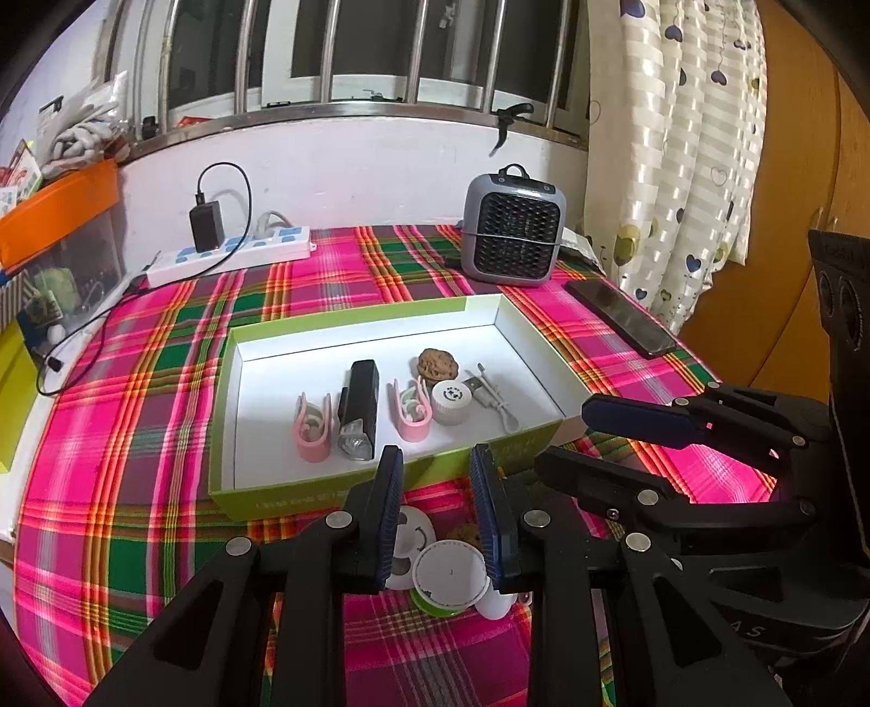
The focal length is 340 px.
If this photo were rotated 180 degrees, which would then sit nearer the bottom edge, the grey fan heater or the walnut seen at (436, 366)?
the grey fan heater
If a robot cleared objects in order of distance from the camera, farthest first, would the grey fan heater be cleared before the pink hair clip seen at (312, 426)?
yes
If the grey fan heater started tipping sideways toward the pink hair clip, which side of the grey fan heater, left or right as the camera sees it, would need a brace?
left
To bring the white lid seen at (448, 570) horizontally closer to the pink hair clip, is moving it rightward in the image the wrong way?
yes
Does reaching the grey fan heater with the camera take a longer move than reaching the white lid?
yes
Treating the image as a 2D array with row 0 at the bottom, is the grey fan heater in a lower-numbered row than the walnut?
no
